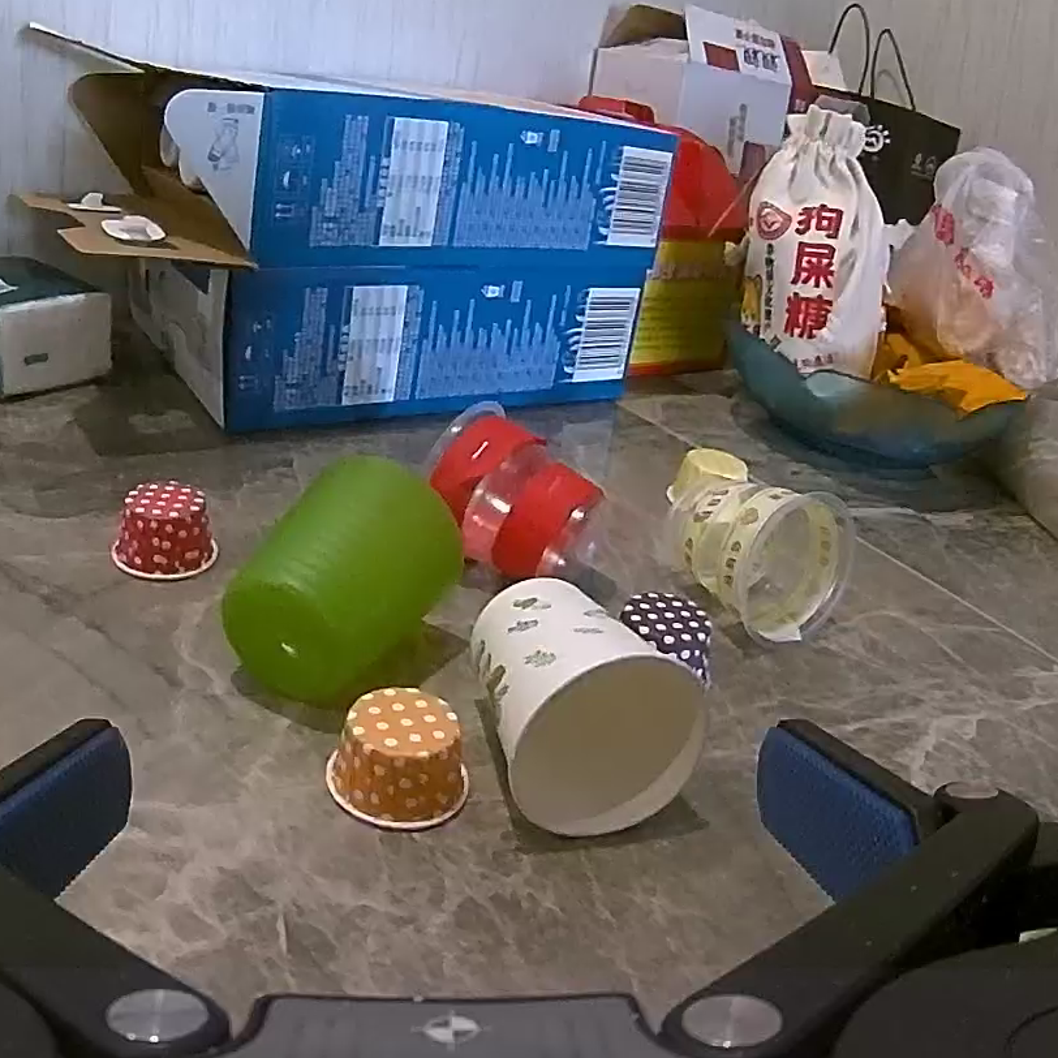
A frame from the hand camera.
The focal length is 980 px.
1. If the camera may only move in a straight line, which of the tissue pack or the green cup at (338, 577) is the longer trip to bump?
The tissue pack
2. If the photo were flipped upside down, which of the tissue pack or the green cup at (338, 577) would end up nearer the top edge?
The green cup
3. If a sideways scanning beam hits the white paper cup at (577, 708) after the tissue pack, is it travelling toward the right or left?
Right
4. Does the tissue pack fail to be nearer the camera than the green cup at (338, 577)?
Yes
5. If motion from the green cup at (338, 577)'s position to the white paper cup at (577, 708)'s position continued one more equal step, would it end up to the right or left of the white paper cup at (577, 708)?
Right
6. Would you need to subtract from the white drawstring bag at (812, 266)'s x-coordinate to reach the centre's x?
Yes
